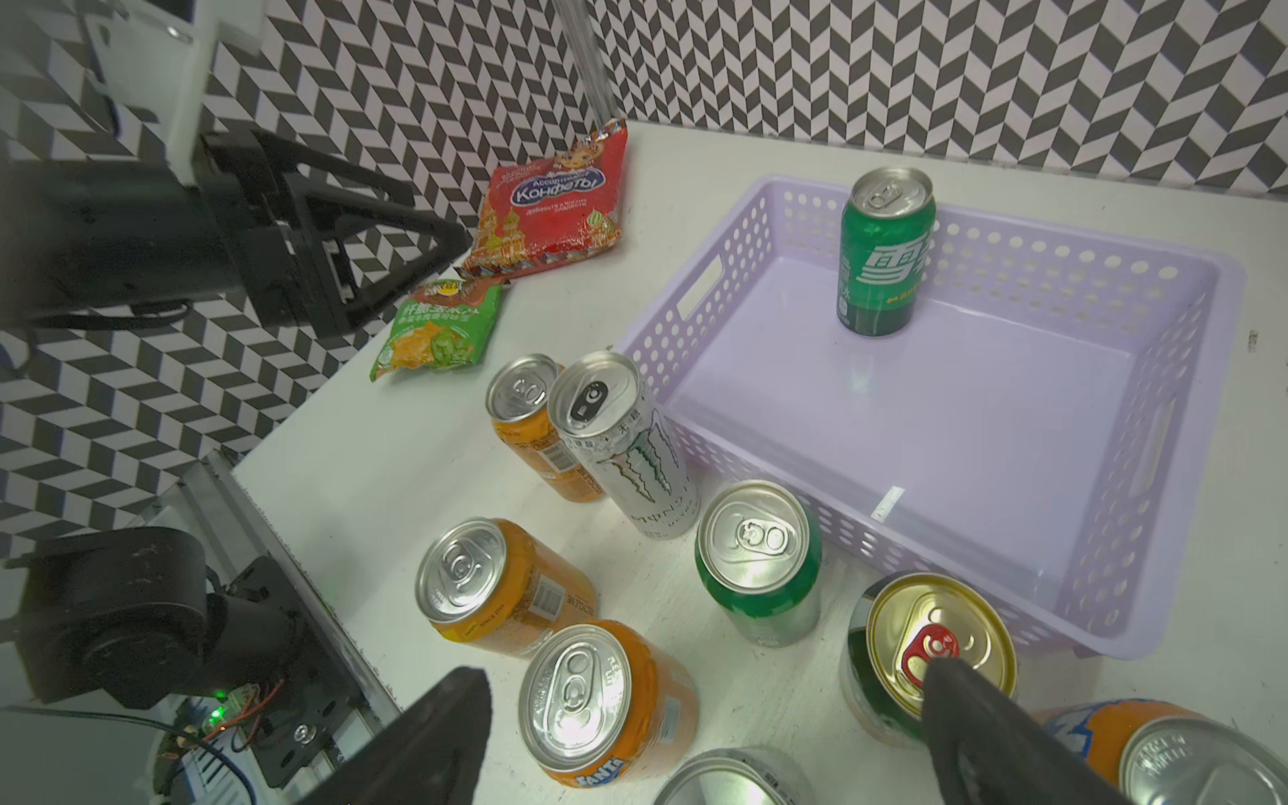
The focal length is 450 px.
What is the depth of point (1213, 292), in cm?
26.7
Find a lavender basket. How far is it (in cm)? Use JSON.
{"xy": [990, 445], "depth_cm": 32.9}
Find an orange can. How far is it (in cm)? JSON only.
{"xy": [498, 591], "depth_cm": 23.3}
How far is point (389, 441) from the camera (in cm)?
46.2
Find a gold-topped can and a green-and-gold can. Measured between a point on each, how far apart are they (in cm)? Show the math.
Gold-topped can: pixel (919, 618), depth: about 18.5 cm
Green-and-gold can: pixel (887, 219), depth: about 30.7 cm
Gap in the image plane: about 20.9 cm
Depth gap = 30.7 - 18.5 = 12.2 cm
Distance = sqrt(gap in the image plane^2 + depth gap^2) = sqrt(20.9^2 + 12.2^2) = 24.2 cm
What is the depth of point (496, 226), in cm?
55.7
